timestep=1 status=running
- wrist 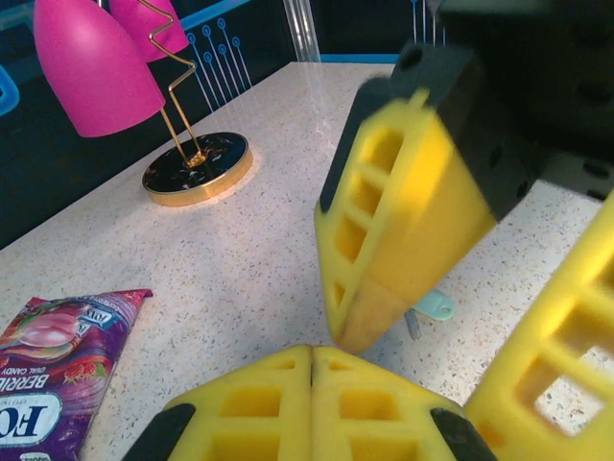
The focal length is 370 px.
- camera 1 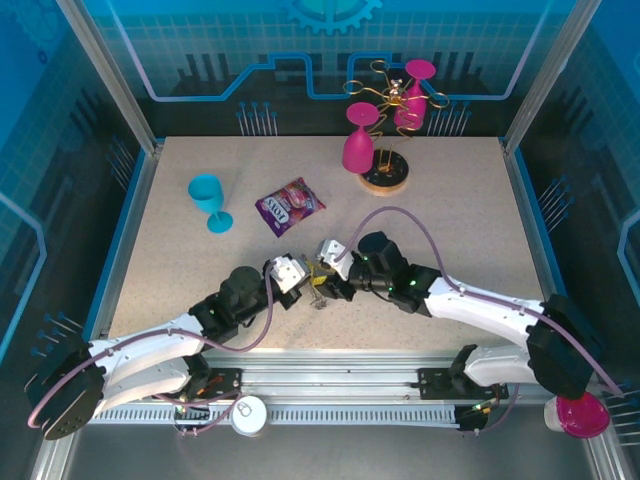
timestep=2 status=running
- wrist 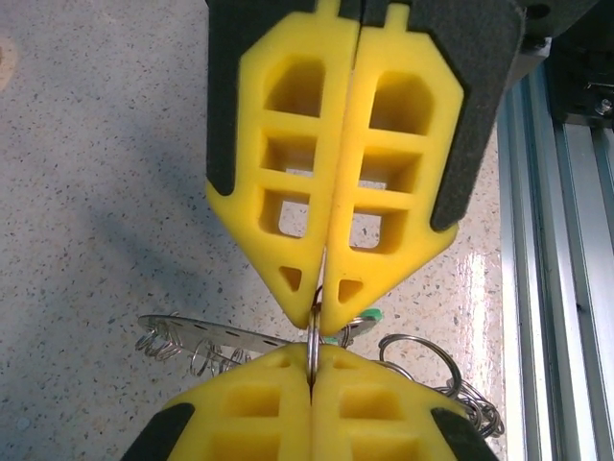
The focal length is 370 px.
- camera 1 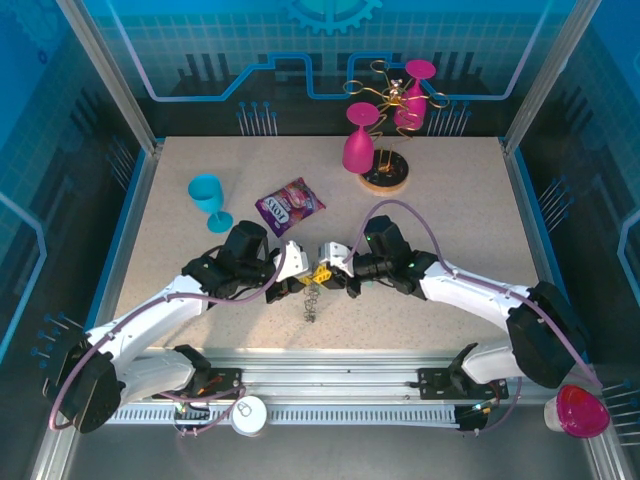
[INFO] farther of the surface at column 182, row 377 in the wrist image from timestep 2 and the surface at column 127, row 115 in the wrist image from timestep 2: the surface at column 127, row 115 in the wrist image from timestep 2
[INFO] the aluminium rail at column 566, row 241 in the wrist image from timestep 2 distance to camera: 26.5 centimeters
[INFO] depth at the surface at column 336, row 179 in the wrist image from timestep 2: 7.1 centimeters
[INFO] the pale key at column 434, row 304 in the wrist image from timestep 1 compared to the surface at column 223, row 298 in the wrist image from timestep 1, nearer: the pale key at column 434, row 304 in the wrist image from timestep 1
